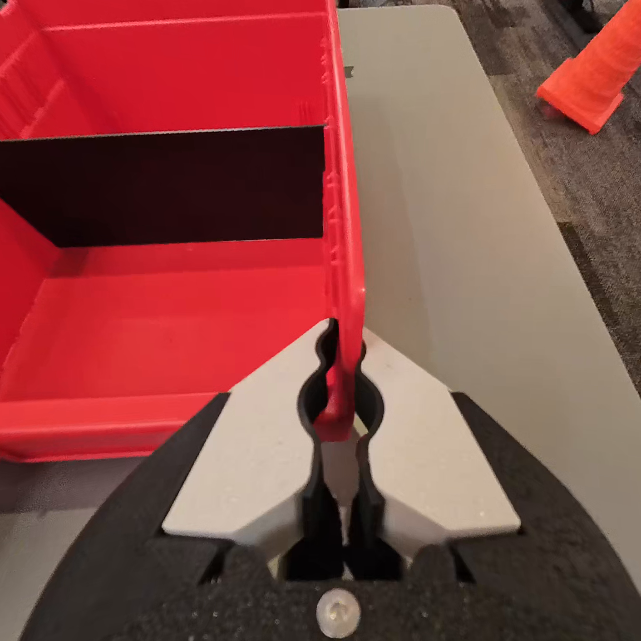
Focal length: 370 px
Work out how far the spot at pixel <640, 331> is from the orange cone at <616, 42>. Answer in a sentence.

The orange cone at <616, 42> lies at a distance from the spot at pixel <640, 331> of about 1075 mm.

Please estimate how far the spot at pixel <362, 92> lies from the spot at pixel <505, 301>. Answer in a sentence.

A straight line from the spot at pixel <362, 92> to the spot at pixel <505, 301> would be 272 mm long.

Compute the depth of the orange cone at <616, 42> in camera coordinates. Answer in a sentence.

From the look of it, the orange cone at <616, 42> is 1320 mm from the camera.

